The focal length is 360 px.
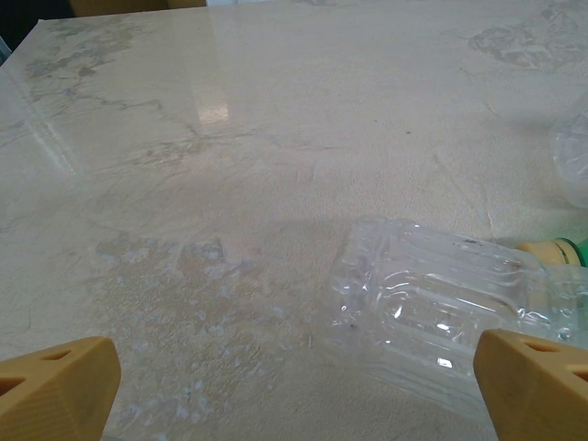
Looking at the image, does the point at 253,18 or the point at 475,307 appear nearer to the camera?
the point at 475,307

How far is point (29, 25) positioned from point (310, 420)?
1.645ft

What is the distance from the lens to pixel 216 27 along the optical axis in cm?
37.9

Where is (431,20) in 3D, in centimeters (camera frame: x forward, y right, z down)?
(36.5, 14.5, -20.3)

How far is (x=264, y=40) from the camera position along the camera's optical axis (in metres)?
0.35

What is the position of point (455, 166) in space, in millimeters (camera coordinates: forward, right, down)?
(231, 107, -33)

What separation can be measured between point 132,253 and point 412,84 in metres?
0.25

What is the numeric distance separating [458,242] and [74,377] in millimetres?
123

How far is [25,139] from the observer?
27.0 centimetres

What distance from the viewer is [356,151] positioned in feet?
0.80

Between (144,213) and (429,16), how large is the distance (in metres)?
0.35

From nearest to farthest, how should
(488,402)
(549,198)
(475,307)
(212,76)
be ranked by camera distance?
1. (488,402)
2. (475,307)
3. (549,198)
4. (212,76)

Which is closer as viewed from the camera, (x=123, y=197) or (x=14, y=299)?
(x=14, y=299)

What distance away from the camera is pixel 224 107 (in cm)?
28.3

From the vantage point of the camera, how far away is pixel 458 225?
201 millimetres

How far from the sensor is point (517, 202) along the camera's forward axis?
210 millimetres

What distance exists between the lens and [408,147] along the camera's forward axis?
24.4cm
